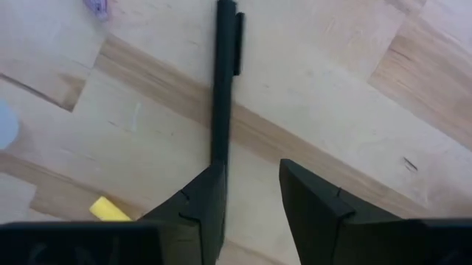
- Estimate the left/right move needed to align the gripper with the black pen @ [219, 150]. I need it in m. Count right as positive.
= -0.019
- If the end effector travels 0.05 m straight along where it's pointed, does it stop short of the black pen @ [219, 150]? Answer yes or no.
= No
